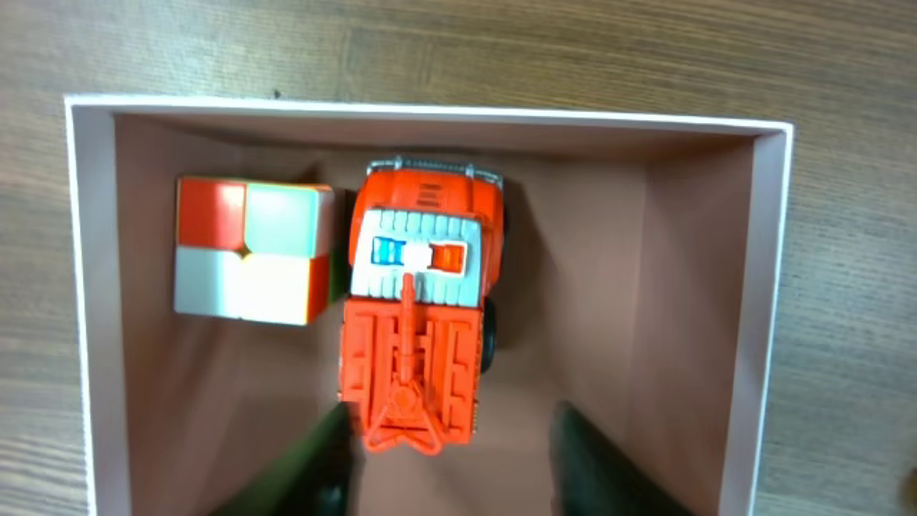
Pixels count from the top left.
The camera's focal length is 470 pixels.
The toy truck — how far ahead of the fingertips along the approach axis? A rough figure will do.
about 45 mm
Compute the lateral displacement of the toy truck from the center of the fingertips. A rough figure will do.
11 mm left
